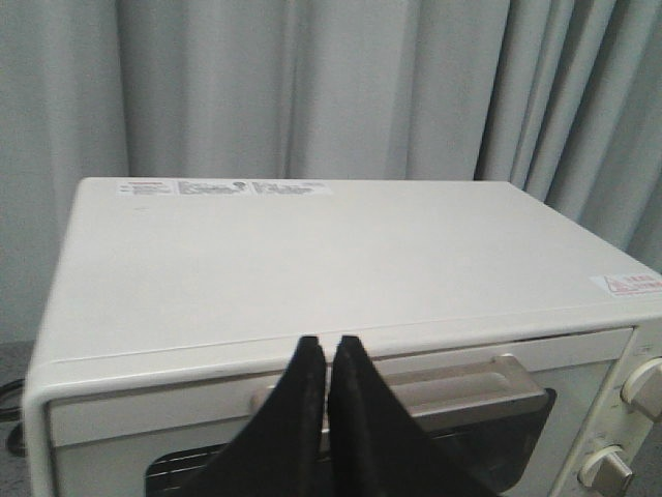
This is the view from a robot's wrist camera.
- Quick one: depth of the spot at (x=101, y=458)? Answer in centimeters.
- 20.5 centimeters
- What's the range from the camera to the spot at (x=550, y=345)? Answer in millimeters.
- 267 millimeters
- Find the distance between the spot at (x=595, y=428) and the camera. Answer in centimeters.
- 32.1 centimeters
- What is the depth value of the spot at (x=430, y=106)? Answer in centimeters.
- 53.4 centimeters
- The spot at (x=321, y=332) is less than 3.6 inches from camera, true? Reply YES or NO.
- NO
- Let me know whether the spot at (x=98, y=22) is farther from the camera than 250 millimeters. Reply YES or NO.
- YES
